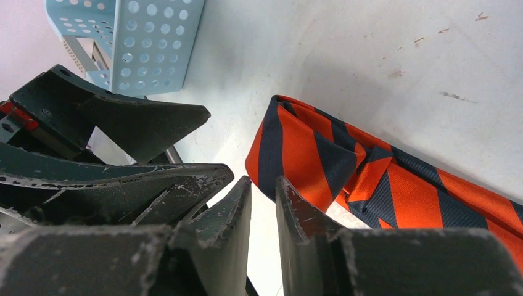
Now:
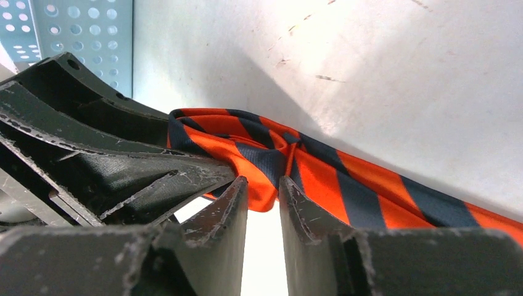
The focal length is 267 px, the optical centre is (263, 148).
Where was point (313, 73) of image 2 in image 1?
[437, 89]
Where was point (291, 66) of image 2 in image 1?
[408, 79]
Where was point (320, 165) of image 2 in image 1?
[430, 184]
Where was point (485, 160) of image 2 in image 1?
out of view
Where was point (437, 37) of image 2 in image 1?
out of view
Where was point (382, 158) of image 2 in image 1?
[508, 186]
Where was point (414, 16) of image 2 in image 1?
out of view
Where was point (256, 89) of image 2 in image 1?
[355, 96]
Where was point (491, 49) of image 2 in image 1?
out of view
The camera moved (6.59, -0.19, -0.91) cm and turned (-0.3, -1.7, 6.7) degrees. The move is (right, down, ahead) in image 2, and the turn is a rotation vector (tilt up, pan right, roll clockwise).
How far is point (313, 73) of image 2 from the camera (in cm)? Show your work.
Same point in image 1: (437, 89)
Lens distortion: small
Without the rotation = (437, 89) rotated by (0.3, 1.7, -6.7) degrees = (440, 66)
Shift in x = 440 − 313 = 127 px
Pixels from centre = 440 − 263 = 177 px
Depth = (focal length × move right − pixels from centre × move ahead) ÷ shift = (267 × 6.59 − 177 × (-0.91)) ÷ 127 = (1759.53 − (-161.07)) ÷ 127 = 1920.6 ÷ 127 = 15.1 cm
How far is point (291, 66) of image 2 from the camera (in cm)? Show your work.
Same point in image 1: (408, 79)
Lens distortion: small
Without the rotation = (408, 79) rotated by (0.3, 1.7, -6.7) degrees = (409, 59)
Shift in x = 409 − 291 = 118 px
Pixels from centre = 409 − 263 = 146 px
Depth = (focal length × move right − pixels from centre × move ahead) ÷ shift = (267 × 6.59 − 146 × (-0.91)) ÷ 118 = (1759.53 − (-132.86)) ÷ 118 = 1892.39 ÷ 118 = 16.0 cm
